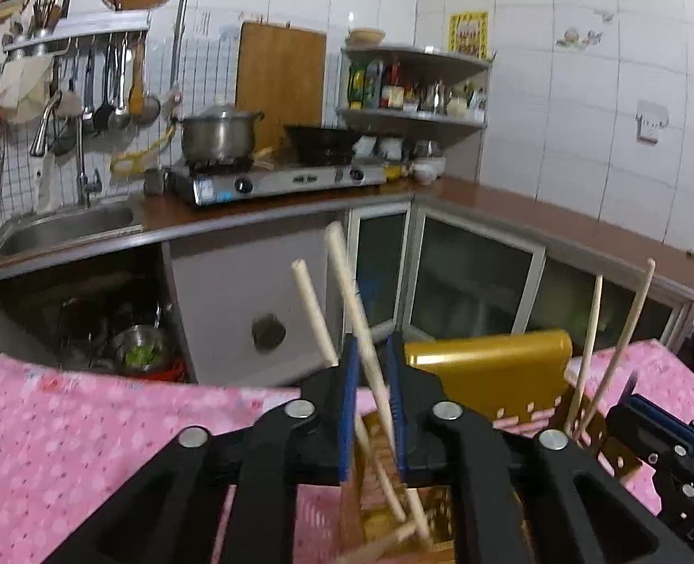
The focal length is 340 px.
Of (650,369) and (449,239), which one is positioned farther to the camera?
(449,239)

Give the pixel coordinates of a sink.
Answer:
[66,228]

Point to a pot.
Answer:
(216, 139)

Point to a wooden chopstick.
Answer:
[356,317]

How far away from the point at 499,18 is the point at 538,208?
1020 millimetres

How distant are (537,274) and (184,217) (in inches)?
40.88

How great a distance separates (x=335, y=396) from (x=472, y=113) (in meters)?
1.710

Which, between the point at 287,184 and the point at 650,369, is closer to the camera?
the point at 650,369

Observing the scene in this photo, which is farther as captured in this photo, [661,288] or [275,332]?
[275,332]

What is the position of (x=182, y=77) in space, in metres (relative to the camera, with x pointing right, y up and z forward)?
(-0.653, 0.768, 1.050)

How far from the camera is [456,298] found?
1284 mm

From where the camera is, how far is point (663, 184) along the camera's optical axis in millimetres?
905

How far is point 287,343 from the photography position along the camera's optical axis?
1259mm

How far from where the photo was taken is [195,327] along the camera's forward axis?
37.78 inches

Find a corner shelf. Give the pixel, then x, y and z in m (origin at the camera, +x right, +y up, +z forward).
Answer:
(417, 94), at (0.336, 0.916, 1.487)

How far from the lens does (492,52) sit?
4.346ft

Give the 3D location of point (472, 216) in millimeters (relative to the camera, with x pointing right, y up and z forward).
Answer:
(420, 219, 1092)

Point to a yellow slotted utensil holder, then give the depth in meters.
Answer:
[490,373], 0.159 meters

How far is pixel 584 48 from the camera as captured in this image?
0.969 metres

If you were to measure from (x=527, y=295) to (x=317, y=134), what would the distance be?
2.975 ft

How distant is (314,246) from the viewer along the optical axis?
115.9 centimetres

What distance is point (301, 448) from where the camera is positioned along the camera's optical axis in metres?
0.071
